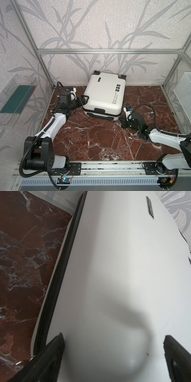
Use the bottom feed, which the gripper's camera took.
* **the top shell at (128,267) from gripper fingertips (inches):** 2.4
